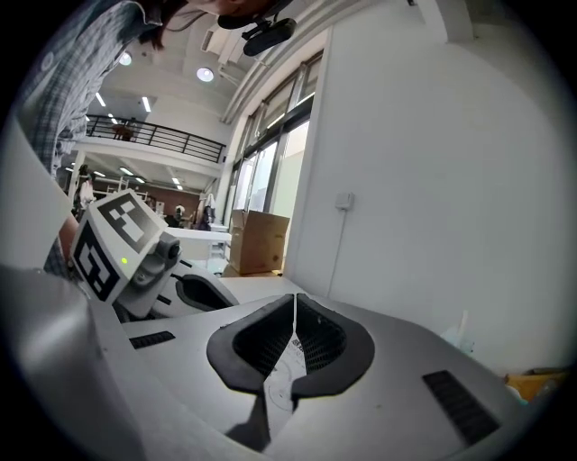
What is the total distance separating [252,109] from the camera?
335.2 centimetres

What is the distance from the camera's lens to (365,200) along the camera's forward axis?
1.858ft

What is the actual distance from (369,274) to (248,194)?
226.6 cm

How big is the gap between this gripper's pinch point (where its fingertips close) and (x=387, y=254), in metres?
0.529

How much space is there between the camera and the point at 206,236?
151.8 centimetres

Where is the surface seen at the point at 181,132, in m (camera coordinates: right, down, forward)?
(-3.786, -3.330, 3.280)

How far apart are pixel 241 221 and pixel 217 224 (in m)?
2.877

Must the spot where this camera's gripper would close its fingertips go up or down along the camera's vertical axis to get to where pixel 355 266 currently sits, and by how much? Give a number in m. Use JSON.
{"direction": "down", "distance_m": 0.108}

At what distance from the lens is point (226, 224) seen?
3308 mm

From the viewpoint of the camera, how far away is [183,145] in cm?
343.1

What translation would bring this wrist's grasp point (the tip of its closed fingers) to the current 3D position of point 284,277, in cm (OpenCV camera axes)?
(-4.9, 27.0, 78.7)

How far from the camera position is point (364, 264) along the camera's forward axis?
539 millimetres

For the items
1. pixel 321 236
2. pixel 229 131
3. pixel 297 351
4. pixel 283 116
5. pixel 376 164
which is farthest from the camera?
pixel 229 131

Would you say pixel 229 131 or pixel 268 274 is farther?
pixel 229 131

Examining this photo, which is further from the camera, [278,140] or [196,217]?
[196,217]

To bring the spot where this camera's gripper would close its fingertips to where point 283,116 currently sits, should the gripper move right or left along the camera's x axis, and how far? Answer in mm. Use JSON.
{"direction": "left", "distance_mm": 132}

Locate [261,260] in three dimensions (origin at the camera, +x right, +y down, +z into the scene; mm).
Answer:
(-221, 213, 926)

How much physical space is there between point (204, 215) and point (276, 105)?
315.7 centimetres

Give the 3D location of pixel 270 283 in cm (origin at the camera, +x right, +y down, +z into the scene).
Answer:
(-11.9, 29.0, 71.2)

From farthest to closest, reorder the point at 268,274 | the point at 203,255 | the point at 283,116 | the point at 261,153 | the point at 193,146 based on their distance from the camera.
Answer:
1. the point at 193,146
2. the point at 261,153
3. the point at 283,116
4. the point at 203,255
5. the point at 268,274

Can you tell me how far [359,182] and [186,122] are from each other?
5940 mm

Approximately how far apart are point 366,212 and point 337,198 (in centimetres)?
16.9

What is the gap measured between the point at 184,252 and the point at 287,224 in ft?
3.875

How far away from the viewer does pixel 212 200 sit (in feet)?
10.803

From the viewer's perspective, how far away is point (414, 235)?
402mm

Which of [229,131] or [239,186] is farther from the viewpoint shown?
[229,131]

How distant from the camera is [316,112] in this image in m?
0.847
